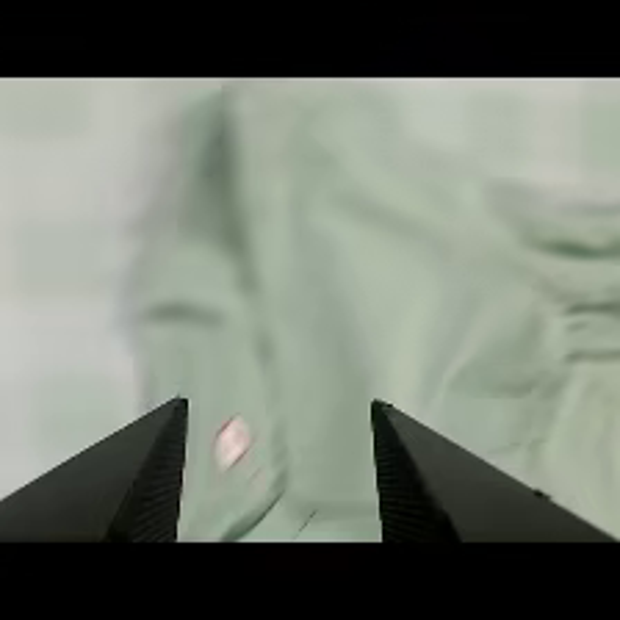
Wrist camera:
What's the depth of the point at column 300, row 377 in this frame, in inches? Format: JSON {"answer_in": 13.9}
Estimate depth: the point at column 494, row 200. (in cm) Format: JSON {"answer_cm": 37.5}
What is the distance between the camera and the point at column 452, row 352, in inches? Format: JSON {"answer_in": 15.0}
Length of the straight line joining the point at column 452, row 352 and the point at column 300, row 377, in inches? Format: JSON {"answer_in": 3.7}
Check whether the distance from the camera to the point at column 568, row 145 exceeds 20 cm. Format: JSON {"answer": true}
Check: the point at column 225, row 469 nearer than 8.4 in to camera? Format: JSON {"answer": false}
